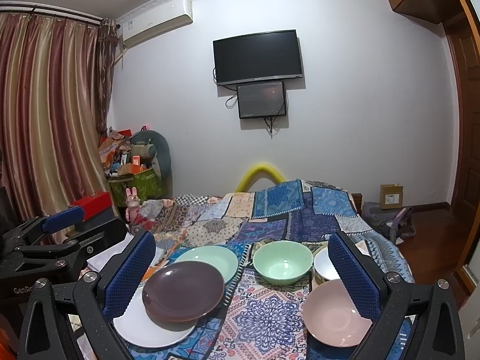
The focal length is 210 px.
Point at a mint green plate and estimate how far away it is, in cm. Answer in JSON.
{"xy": [219, 257], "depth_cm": 56.3}
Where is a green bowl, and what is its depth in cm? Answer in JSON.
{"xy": [282, 263], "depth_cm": 50.5}
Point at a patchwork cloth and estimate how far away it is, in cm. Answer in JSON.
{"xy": [282, 198], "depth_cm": 98.7}
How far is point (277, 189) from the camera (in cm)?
104.4
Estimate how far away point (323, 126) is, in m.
1.60
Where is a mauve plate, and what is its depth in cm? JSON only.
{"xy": [184, 291], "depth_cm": 41.4}
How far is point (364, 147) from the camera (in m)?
1.56
